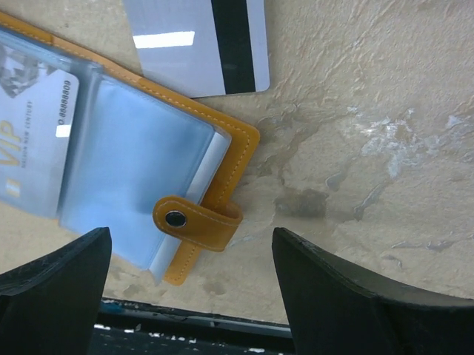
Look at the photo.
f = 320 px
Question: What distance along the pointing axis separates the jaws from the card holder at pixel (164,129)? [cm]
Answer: Around 3.1 cm to go.

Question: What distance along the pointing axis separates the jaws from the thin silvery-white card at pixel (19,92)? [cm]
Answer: Around 4.7 cm to go.

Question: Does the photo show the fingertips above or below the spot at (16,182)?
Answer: In the photo, the fingertips are below the spot at (16,182).

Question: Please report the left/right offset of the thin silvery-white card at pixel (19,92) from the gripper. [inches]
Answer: Looks like 3.1 in left.

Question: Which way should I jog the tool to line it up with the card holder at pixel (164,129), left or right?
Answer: Left for the card holder at pixel (164,129).

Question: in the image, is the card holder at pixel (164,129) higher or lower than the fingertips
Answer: In the image, the card holder at pixel (164,129) appears higher than the fingertips.

